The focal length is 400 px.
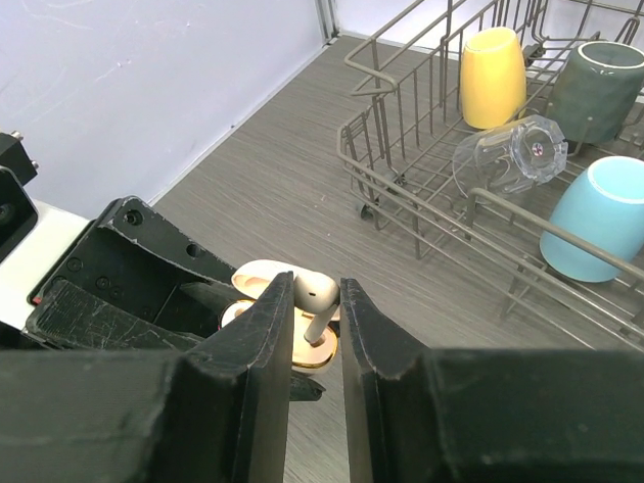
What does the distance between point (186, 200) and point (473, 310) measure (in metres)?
0.455

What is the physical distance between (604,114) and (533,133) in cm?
13.3

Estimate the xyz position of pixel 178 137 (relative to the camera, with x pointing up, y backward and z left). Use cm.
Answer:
(18.6, -71.2, 25.6)

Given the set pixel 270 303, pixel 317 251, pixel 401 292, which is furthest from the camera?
pixel 317 251

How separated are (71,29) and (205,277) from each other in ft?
1.689

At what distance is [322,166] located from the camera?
0.615m

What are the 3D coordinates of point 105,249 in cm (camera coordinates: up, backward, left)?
(-0.4, -19.1, 10.4)

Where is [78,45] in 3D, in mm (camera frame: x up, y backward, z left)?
(264, -533, 328)

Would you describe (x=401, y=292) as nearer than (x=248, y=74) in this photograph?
Yes

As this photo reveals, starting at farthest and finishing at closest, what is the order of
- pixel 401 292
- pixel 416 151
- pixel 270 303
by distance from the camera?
pixel 416 151, pixel 401 292, pixel 270 303

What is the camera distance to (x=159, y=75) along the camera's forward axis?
636 millimetres

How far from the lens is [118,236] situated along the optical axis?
0.639 feet

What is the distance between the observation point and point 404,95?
67.0 cm

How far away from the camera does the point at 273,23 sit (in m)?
0.760

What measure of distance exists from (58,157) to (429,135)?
0.544 metres

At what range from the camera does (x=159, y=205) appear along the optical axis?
64.6cm

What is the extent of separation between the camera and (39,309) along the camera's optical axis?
0.159 m

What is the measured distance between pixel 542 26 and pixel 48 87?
2.352 feet

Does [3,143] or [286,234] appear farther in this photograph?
[286,234]

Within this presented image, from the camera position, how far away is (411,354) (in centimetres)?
7.9

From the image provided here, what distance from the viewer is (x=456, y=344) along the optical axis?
426 mm

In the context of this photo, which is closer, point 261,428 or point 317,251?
point 261,428

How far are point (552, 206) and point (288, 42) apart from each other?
0.600 m
